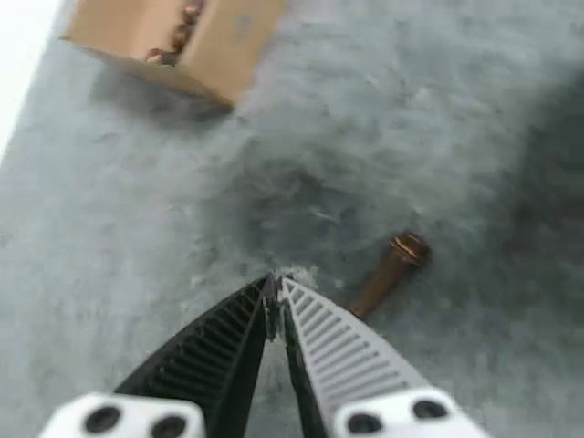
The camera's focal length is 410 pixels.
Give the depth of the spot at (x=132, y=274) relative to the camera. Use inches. 11.3 inches
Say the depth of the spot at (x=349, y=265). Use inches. 8.2 inches
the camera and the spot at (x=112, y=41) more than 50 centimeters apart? No
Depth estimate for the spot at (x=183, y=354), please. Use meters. 0.093 meters
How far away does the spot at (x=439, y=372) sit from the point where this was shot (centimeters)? 17.9 centimeters
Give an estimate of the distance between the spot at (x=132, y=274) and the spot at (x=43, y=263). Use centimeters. 11.2 centimeters
